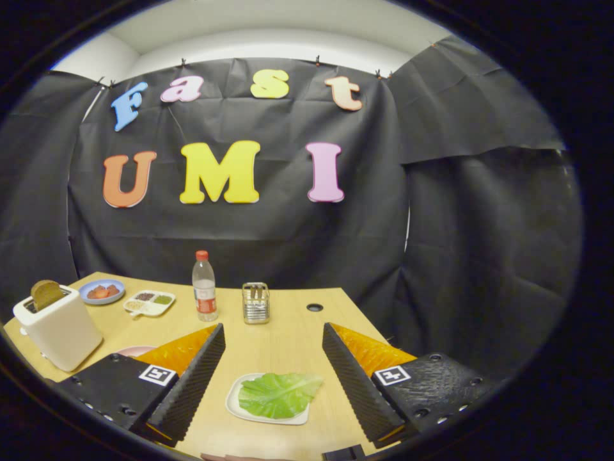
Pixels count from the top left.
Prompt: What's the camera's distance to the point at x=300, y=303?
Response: 26 inches.

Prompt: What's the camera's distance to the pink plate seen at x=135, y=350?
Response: 9 inches.

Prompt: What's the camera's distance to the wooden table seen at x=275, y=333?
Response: 19 inches.

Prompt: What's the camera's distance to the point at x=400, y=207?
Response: 37 inches.

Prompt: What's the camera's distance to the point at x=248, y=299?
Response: 21 inches.

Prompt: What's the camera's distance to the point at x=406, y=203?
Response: 37 inches.

